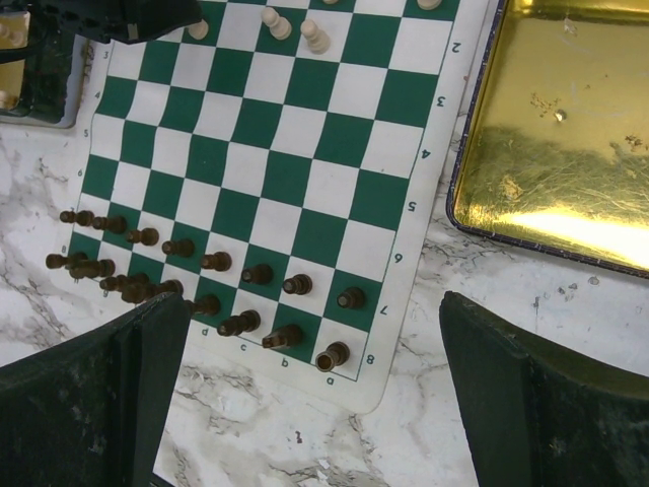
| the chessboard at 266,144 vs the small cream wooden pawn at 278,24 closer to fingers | The chessboard. |
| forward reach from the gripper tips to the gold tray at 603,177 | 119 millimetres. |
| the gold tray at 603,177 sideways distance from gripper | Right by 172 millimetres. |
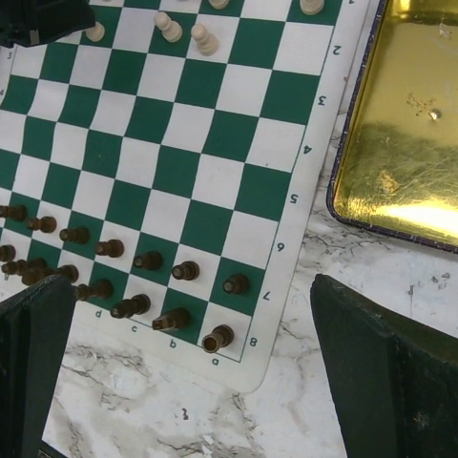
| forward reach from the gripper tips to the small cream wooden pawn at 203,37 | 238 millimetres. |
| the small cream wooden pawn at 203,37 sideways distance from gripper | Right by 5 millimetres. |
